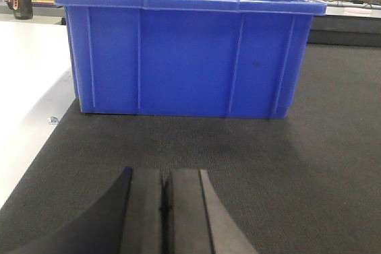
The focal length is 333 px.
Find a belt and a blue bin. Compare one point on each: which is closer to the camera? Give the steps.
Belt: pixel (286, 175), depth ~ 37.5 cm
Blue bin: pixel (185, 47), depth ~ 45.5 cm
Compare the depths: 37.5 < 45.5
Answer: belt
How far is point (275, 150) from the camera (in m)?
0.424
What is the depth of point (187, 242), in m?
0.078
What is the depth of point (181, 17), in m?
0.436
